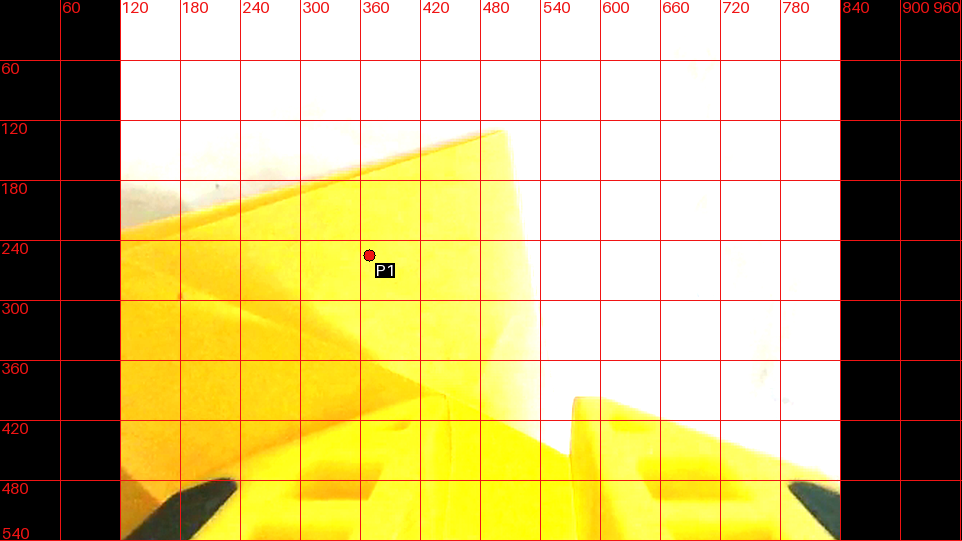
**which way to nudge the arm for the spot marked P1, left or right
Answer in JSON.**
{"value": "left"}

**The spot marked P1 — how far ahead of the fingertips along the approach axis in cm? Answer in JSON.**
{"value_cm": 0.7}

